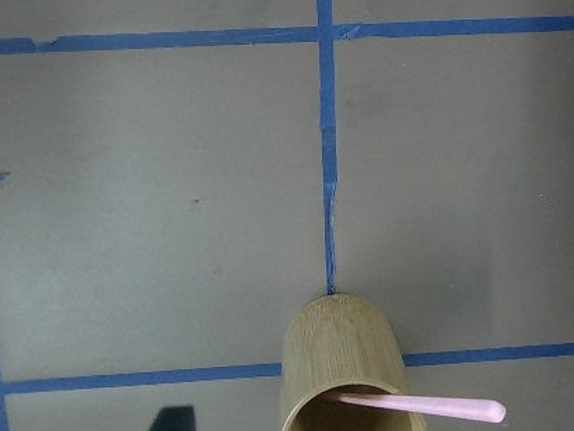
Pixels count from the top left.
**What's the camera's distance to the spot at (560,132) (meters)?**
0.435 meters

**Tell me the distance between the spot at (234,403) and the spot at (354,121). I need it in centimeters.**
22.6 centimeters

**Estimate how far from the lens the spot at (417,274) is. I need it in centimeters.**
46.3 centimeters

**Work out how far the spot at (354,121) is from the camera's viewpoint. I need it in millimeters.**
437 millimeters

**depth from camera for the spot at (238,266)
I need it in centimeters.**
46.4 centimeters

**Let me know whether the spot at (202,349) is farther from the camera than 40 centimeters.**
Yes

